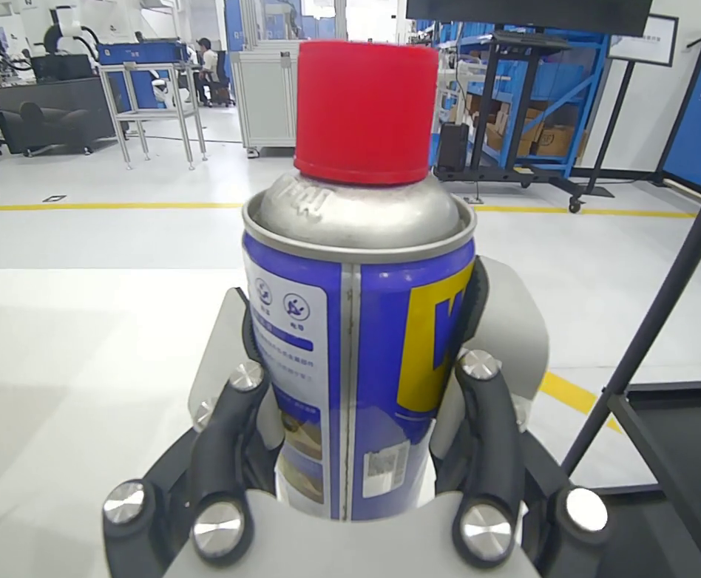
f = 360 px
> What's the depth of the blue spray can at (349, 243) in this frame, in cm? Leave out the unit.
7.7
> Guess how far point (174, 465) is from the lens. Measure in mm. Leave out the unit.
78
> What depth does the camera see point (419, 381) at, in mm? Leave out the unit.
94
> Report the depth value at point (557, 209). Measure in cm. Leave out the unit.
222.9
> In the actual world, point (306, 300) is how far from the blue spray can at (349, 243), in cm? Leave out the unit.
1.6
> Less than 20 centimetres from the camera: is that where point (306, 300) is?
Yes
